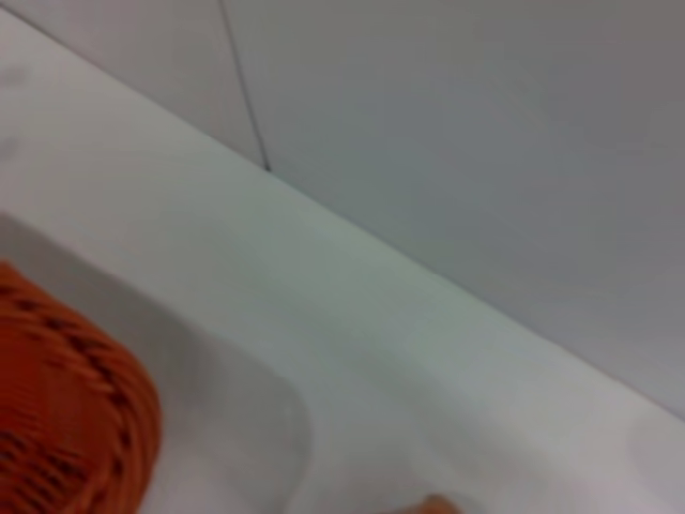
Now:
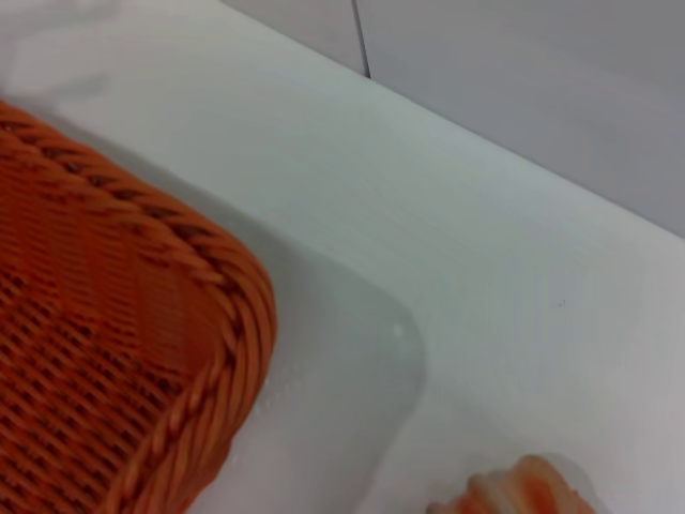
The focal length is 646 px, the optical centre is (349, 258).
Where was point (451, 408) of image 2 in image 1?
[331, 481]
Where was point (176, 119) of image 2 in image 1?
[86, 201]
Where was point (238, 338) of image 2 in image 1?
[124, 446]
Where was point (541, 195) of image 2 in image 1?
[416, 282]
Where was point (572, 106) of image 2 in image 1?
[435, 214]
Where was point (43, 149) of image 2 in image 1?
out of view
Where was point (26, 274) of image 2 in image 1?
out of view
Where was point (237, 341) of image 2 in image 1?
[123, 448]
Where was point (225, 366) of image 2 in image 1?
[112, 474]
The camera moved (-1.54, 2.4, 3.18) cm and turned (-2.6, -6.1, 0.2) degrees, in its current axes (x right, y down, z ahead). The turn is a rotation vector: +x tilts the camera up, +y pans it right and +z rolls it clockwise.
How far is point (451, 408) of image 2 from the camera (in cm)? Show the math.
In image 1: (331, 481)
Lens distortion: small
With the camera's turn undone = (331, 481) rotated by (2.6, 6.1, -0.2) degrees = (400, 449)
Parallax in x = 400 - 451 = -51 px
Pixels from centre = 400 - 349 = 51 px
Depth = (focal length * move right - pixels from centre * move ahead) / parallax = (646 * (-1.54) - 51 * 3.18) / (-51) = (-994.84 - 162.18) / (-51) = -1157.02 / (-51) = 22.7 cm
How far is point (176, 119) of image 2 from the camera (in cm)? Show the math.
In image 1: (86, 201)
Lens distortion: small
With the camera's turn undone = (86, 201) rotated by (2.6, 6.1, -0.2) degrees = (162, 175)
Parallax in y = 175 - 119 = 56 px
Pixels from centre = 175 - 258 = -83 px
Depth = (focal length * move down - pixels from centre * move ahead) / parallax = (646 * 2.4 - (-83) * 3.18) / 56 = (1550.4 - (-263.94)) / 56 = 1814.34 / 56 = 32.4 cm
